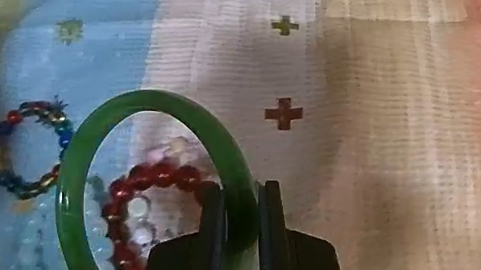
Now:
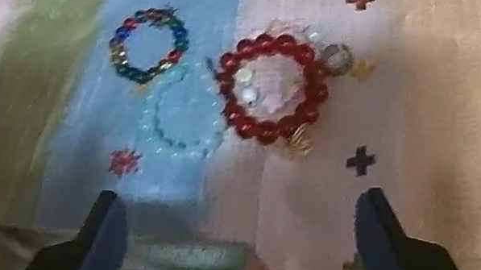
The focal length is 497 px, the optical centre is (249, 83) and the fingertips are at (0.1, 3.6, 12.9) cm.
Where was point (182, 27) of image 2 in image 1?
[71, 132]
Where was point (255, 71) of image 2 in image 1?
[150, 202]
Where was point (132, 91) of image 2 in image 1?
[14, 208]
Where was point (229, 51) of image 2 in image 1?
[121, 175]
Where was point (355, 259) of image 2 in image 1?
out of view
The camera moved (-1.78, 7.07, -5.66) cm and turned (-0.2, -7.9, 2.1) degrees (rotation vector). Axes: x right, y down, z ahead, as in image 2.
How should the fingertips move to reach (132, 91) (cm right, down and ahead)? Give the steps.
In image 1: (14, 208)
Lens distortion: too large to triangulate
Depth by eye ~ 32.7 cm
Right of the camera = (x - centre x) * depth / focal length = (132 - 249) * 32.7 / 497 = -7.7 cm
Down from the camera = (y - centre y) * depth / focal length = (91 - 83) * 32.7 / 497 = 0.5 cm
Offset = (right, down, depth) - fingertips = (-7.7, 0.5, 32.7) - (0.1, 3.6, 12.9) = (-7.8, -3.1, 19.8) cm
Between the fingers? no
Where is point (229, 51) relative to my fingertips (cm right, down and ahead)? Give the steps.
In image 1: (121, 175)
Lens distortion: small
Corrected for the turn = (121, 175) rotated by (0.2, 7.9, -2.1) degrees = (195, 174)
Parallax in y = 174 - 51 = 123 px
Pixels from centre = 174 - 83 = 91 px
Depth = (focal length * move down - pixels from centre * move ahead) / parallax = (497 * 7.07 - 91 * (-5.66)) / 123 = (3513.79 - (-515.06)) / 123 = 4028.85 / 123 = 32.8 cm
Right of the camera = (x - centre x) * depth / focal length = (229 - 249) * 32.8 / 497 = -1.3 cm
Down from the camera = (y - centre y) * depth / focal length = (51 - 83) * 32.8 / 497 = -2.1 cm
Offset = (right, down, depth) - fingertips = (-1.3, -2.1, 32.8) - (0.1, 3.6, 12.9) = (-1.4, -5.7, 19.9) cm
Between the fingers? no
